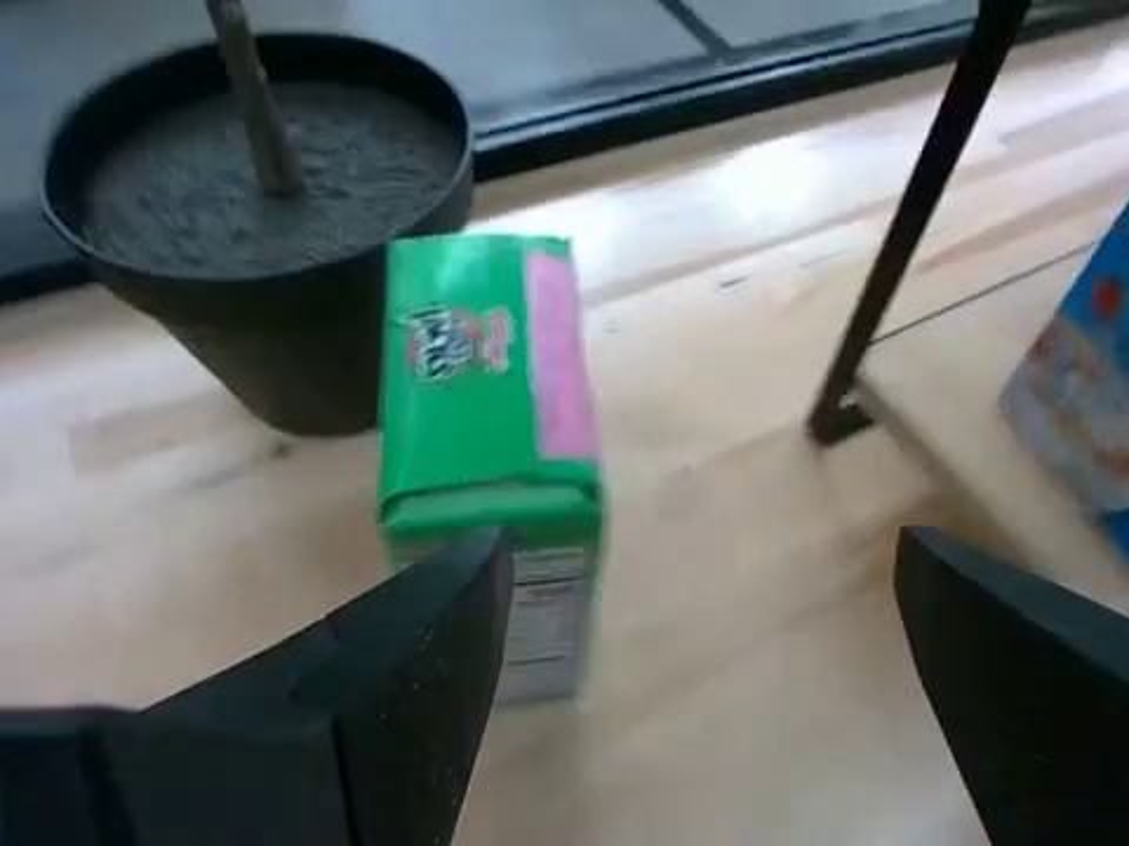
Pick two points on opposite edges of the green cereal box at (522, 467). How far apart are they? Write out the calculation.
Physical size ≈ 3.8 cm
Edge pixels: (382, 467), (598, 467)
Size in the image = 598 - 382 = 216 px
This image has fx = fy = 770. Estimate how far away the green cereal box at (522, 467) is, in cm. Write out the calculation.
Distance from the camera = focal length × physical size / size in the image = 770 × 3.8 / 216 = 13.5 cm
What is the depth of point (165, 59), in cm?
24.5
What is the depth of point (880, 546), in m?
0.272
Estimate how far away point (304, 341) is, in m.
0.219
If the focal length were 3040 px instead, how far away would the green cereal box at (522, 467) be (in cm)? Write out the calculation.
Distance from the camera = focal length × physical size / size in the image = 3040 × 3.8 / 216 = 53.5 cm
